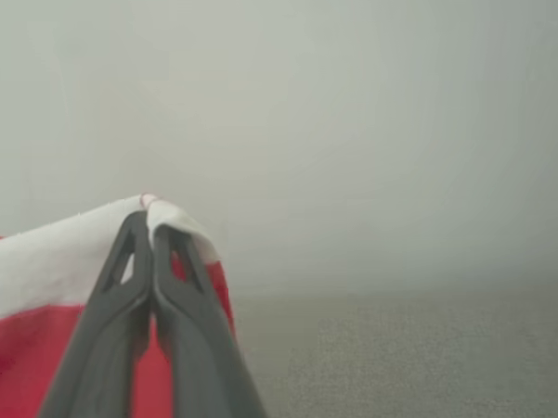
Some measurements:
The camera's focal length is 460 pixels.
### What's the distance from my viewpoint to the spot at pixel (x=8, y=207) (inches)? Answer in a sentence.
The depth of the spot at pixel (x=8, y=207) is 24 in.

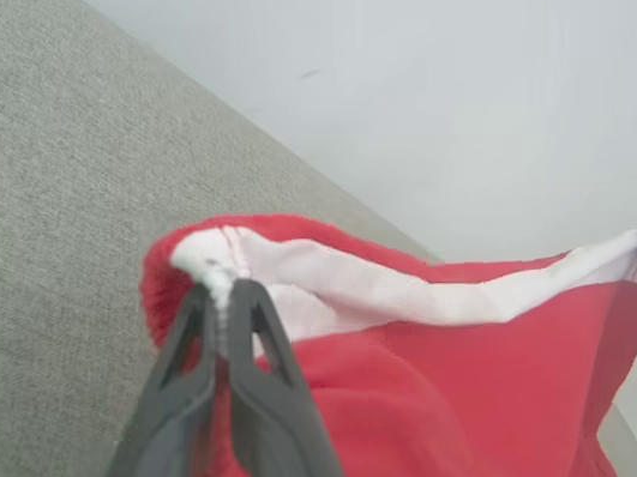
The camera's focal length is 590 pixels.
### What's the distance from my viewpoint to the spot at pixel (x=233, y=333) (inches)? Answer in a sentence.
The depth of the spot at pixel (x=233, y=333) is 4 in.

